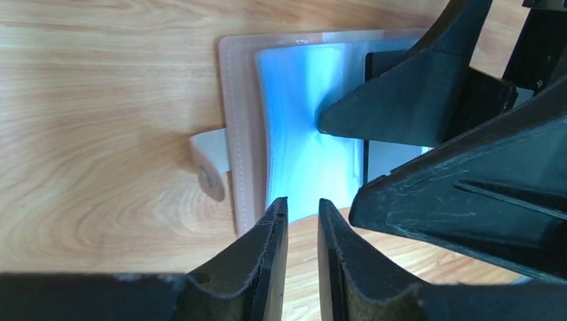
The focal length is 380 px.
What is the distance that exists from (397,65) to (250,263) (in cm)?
15.1

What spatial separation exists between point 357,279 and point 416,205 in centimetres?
6.2

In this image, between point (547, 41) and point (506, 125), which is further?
point (547, 41)

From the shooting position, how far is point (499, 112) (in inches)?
7.00

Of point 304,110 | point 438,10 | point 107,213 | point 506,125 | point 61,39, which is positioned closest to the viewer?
point 506,125

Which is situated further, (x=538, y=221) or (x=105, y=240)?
(x=105, y=240)

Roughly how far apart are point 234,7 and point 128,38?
0.048 meters

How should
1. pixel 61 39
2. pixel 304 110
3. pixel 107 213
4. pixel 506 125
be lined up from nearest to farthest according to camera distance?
pixel 506 125
pixel 61 39
pixel 107 213
pixel 304 110

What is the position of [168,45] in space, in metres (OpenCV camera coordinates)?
(-0.048, -0.048, 0.160)

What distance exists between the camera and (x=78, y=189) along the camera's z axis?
0.509ft

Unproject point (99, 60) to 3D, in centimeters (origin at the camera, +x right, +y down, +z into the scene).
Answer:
(-7.1, -3.9, 14.8)

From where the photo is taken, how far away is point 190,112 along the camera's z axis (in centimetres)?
17.2

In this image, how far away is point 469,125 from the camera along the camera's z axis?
19.9cm

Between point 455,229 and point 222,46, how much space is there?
125 mm

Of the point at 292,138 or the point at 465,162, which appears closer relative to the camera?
the point at 465,162

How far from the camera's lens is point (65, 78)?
0.470ft

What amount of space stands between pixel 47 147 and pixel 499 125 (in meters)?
0.161

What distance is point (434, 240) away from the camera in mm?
128

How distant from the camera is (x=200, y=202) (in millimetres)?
186

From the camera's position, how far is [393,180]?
0.121m

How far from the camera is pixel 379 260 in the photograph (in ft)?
0.283

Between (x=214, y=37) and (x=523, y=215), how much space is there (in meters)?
0.144

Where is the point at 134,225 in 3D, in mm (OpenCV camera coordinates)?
(-66, 29, 171)
